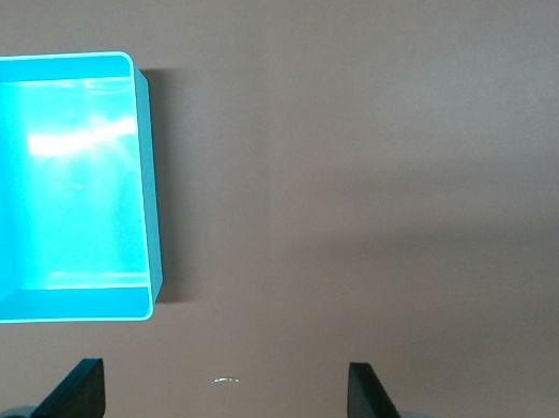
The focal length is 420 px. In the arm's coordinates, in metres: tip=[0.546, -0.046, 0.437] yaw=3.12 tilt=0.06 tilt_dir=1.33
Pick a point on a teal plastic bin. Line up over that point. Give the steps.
Teal plastic bin: pixel (148, 182)
Going straight down, the gripper lands at: (250, 225)
Offset right in the image ~ -0.130 m
Offset up in the image ~ 0.068 m
Image right, in the arm's axes = (cos(yaw), sin(yaw)) = (cos(3.12), sin(3.12)) = (-1.000, 0.022)
Image up, in the arm's axes = (-sin(yaw), cos(yaw)) = (-0.022, -1.000)
Move = offset right * image right + offset up * image up = -0.130 * (-1.000, 0.022) + 0.068 * (-0.022, -1.000) = (0.129, -0.071) m
Target = tip + move = (0.546, -0.046) + (0.129, -0.071) = (0.675, -0.117) m
Length of the move = sqrt(0.129**2 + (-0.071)**2) = 0.147 m
Lined up already (within 0.02 m)? 0.147 >= 0.02, so no
